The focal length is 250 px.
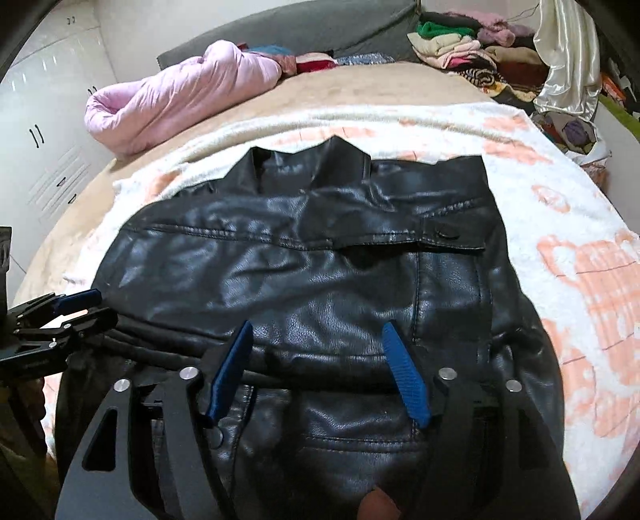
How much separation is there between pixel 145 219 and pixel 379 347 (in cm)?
29.4

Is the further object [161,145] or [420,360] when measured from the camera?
[161,145]

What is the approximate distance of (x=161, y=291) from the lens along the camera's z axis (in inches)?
6.66

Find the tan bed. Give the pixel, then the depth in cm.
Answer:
(380, 84), 66.7 cm

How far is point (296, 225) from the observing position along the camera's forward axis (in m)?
0.194

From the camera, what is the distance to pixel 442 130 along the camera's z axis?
1.132 ft

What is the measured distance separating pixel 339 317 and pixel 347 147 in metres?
0.223

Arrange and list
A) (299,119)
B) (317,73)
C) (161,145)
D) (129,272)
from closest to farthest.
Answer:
1. (129,272)
2. (299,119)
3. (161,145)
4. (317,73)

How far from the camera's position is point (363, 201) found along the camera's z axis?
19.5cm

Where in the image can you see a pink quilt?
[180,96]

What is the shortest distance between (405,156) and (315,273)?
23.1cm

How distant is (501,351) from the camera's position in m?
0.110

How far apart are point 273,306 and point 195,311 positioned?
0.058 meters

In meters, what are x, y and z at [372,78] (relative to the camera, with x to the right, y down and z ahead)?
(0.218, -0.741, 0.770)

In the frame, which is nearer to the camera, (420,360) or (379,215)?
(420,360)

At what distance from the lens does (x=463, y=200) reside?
0.563 feet

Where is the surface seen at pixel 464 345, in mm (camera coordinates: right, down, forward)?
(77, 44, 108)

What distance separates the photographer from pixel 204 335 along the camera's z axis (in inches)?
5.56

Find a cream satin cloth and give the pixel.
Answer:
(568, 60)

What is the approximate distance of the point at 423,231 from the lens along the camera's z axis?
0.147 meters
